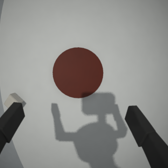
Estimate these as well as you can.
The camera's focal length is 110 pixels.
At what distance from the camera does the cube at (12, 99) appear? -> about 6 in
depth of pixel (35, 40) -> about 7 in
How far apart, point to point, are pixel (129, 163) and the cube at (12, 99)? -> about 12 in
